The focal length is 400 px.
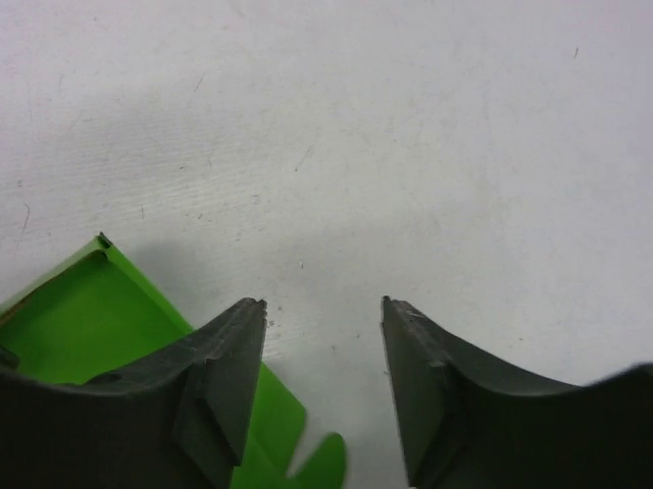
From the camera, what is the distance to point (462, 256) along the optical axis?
0.259 meters

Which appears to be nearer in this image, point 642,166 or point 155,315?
point 155,315

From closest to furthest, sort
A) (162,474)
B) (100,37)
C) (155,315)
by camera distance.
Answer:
(162,474)
(155,315)
(100,37)

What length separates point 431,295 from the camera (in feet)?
0.808

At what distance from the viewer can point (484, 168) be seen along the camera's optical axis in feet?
0.943

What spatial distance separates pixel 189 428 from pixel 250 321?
0.047 metres

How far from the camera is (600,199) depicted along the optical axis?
28.7cm

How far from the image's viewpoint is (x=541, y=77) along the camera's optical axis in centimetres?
32.9

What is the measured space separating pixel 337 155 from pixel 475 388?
0.231 meters

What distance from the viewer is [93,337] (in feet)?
0.652

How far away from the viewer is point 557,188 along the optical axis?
287 mm

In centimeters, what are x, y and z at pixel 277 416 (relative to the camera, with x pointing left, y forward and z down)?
(2.5, 20.8, 9.0)

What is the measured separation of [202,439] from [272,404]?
138mm

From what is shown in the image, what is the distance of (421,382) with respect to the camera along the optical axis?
8.9 cm

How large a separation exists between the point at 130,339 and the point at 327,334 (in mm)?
104

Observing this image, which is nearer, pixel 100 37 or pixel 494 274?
pixel 494 274

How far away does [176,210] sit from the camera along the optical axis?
0.829 feet

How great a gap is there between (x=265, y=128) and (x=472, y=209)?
15.4 cm

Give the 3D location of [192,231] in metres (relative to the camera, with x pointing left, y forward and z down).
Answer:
(0.082, 0.248, -0.007)

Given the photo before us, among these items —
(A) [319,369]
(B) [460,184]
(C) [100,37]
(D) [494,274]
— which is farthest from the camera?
(C) [100,37]

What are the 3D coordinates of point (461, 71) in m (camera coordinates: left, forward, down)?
(-0.111, 0.322, -0.139)

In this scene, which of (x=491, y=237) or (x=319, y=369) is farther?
(x=491, y=237)

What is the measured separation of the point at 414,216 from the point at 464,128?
0.088 m
